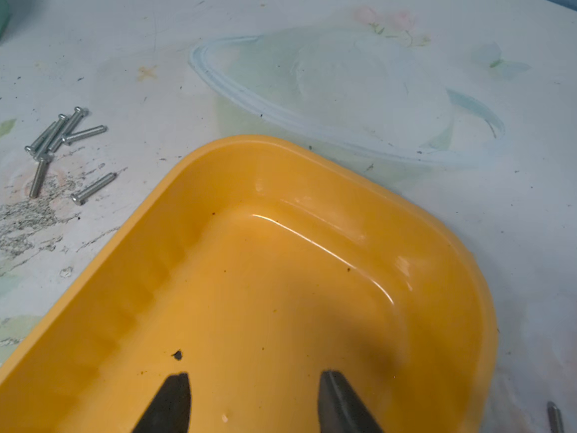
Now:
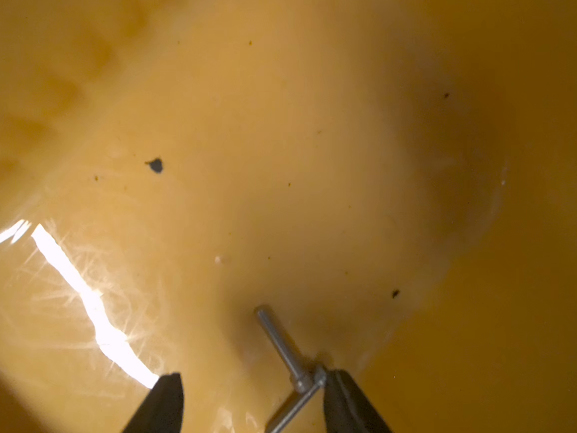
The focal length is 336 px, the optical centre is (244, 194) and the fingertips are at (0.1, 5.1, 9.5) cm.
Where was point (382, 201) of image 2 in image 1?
[331, 347]
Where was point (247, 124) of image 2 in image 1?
[230, 315]
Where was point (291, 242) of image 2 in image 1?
[274, 391]
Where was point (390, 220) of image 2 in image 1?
[341, 360]
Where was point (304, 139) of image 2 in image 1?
[266, 316]
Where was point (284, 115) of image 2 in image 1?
[251, 305]
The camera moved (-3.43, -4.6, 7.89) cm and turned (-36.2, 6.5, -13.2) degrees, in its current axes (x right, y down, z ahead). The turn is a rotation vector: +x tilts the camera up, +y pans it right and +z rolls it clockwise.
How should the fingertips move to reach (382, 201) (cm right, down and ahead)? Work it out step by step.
Match in image 1: (331, 347)
Lens distortion: small
Without the rotation = (331, 347) rotated by (36.2, -6.5, 13.2) degrees = (275, 135)
Parallax in x = 275 - 382 = -107 px
Pixels from centre = 275 - 244 = 31 px
Depth = (focal length * move right - pixels from centre * move ahead) / parallax = (336 * (-3.43) - 31 * 7.89) / (-107) = (-1152.48 - 244.59) / (-107) = -1397.07 / (-107) = 13.1 cm
Right of the camera = (x - centre x) * depth / focal length = (382 - 244) * 13.1 / 336 = 5.4 cm
Down from the camera = (y - centre y) * depth / focal length = (201 - 194) * 13.1 / 336 = 0.3 cm
Offset = (right, down, depth) - fingertips = (5.4, 0.3, 13.1) - (0.1, 5.1, 9.5) = (5.3, -4.8, 3.6) cm
Between the fingers? no
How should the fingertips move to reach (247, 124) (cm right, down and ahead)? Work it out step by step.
Match in image 1: (230, 315)
Lens distortion: small
Without the rotation = (230, 315) rotated by (36.2, -6.5, 13.2) degrees = (189, 86)
Parallax in x = 189 - 247 = -58 px
Pixels from centre = 189 - 244 = -55 px
Depth = (focal length * move right - pixels from centre * move ahead) / parallax = (336 * (-3.43) - (-55) * 7.89) / (-58) = (-1152.48 - (-433.95)) / (-58) = -718.53 / (-58) = 12.4 cm
Right of the camera ~ 0.1 cm
Down from the camera ~ -2.4 cm
Offset = (right, down, depth) - fingertips = (0.1, -2.4, 12.4) - (0.1, 5.1, 9.5) = (0.0, -7.5, 2.9) cm
Between the fingers? no
